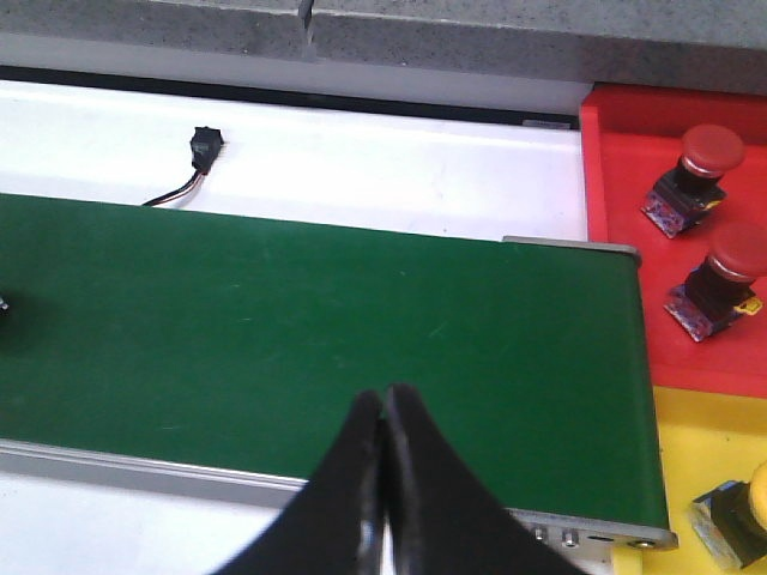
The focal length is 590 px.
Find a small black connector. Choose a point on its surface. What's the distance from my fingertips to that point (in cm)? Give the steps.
Where the fingertips would meet: at (394, 435), depth ≈ 11.7 cm
Small black connector: at (206, 143), depth ≈ 47.0 cm
Forward = object depth - fingertip depth = 47.0 - 11.7 = 35.3 cm
Right of the fingertips ≈ -14.0 cm
Down from the fingertips ≈ -13.6 cm
Distance = √(forward² + right² + down²) = √(35.3² + (-14.0)² + (-13.6)²) = 40.3 cm
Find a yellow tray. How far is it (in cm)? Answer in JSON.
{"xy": [712, 431], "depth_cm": 34.6}
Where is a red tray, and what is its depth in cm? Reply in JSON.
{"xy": [632, 126], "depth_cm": 46.9}
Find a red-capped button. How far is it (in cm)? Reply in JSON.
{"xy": [738, 242], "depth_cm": 32.7}
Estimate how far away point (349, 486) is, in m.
0.079
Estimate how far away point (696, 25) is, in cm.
40.5
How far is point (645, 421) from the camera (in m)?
0.286
